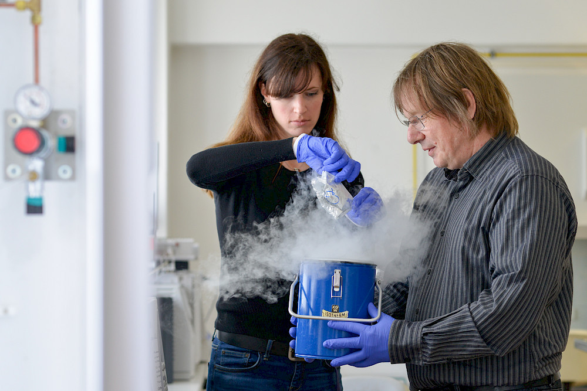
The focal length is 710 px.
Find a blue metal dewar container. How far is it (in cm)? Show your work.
Position in the image: (330, 303)
Endpoints: (301, 356), (354, 262)
Apparent size = sqrt((354 - 301)^2 + (356 - 262)^2) = 108 px
Real size ≈ 21.1 cm
Distance = focal length * real size / apparent size = 710 * 21.1 / 108 = 138.7 cm
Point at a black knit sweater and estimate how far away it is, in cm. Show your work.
Position in the image: (245, 208)
Endpoints: (246, 143), (255, 335)
Apparent size = sqrt((255 - 246)^2 + (335 - 143)^2) = 192 px
Real size ≈ 43.0 cm
Distance = focal length * real size / apparent size = 710 * 43.0 / 192 = 159.0 cm
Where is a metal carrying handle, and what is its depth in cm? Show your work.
Position in the image: (334, 319)
Endpoints: (287, 306), (380, 310)
Apparent size = sqrt((380 - 287)^2 + (310 - 306)^2) = 93 px
Real size ≈ 18.0 cm
Distance = focal length * real size / apparent size = 710 * 18.0 / 93 = 137.4 cm
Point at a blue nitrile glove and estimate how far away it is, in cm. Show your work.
Position in the image: (363, 342)
Endpoints: (330, 363), (394, 319)
Apparent size = sqrt((394 - 330)^2 + (363 - 319)^2) = 78 px
Real size ≈ 15.1 cm
Distance = focal length * real size / apparent size = 710 * 15.1 / 78 = 137.4 cm
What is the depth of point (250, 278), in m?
1.621
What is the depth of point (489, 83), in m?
1.504
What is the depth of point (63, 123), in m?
1.112
